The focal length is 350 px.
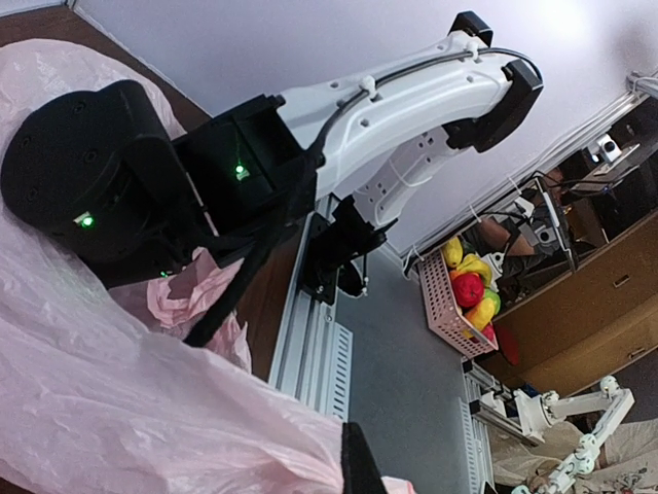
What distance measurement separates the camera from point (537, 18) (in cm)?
47.6

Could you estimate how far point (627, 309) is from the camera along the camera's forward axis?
74.01 inches

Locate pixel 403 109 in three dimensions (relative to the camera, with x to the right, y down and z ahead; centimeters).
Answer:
(4.1, -9.2, 20.1)

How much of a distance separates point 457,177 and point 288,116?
2.003 feet

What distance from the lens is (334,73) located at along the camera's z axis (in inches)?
23.35

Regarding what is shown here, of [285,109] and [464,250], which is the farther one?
[464,250]

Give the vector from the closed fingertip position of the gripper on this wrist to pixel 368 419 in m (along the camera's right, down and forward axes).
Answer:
(0.043, 0.178, 0.363)

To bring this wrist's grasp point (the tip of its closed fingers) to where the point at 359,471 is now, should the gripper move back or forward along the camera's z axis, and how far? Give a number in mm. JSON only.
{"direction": "back", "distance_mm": 27}

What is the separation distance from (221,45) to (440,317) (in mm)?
725

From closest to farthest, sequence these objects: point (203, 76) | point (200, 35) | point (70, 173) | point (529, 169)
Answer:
point (70, 173)
point (200, 35)
point (203, 76)
point (529, 169)

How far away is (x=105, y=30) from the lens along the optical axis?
51.7 centimetres

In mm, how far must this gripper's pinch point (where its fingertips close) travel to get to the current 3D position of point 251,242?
117

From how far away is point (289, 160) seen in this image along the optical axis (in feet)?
0.591

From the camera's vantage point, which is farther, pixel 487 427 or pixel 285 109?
pixel 487 427

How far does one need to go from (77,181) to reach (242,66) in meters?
0.613

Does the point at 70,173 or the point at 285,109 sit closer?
the point at 70,173

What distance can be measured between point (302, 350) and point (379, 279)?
0.995 feet

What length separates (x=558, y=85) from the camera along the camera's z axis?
553 millimetres

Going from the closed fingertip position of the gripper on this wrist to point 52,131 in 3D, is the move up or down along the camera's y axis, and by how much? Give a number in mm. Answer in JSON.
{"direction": "up", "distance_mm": 100}

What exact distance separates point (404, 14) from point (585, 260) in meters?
2.769

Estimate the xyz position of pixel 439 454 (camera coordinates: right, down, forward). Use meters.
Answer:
(0.177, 0.342, 0.518)

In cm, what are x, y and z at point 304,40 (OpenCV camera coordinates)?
(-6.1, -40.1, 55.7)

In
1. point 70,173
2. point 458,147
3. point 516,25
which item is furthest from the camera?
point 516,25

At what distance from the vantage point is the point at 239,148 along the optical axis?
178mm

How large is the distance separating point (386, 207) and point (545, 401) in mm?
785

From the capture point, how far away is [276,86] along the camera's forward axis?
0.616m

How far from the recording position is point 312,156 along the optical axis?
0.179 metres
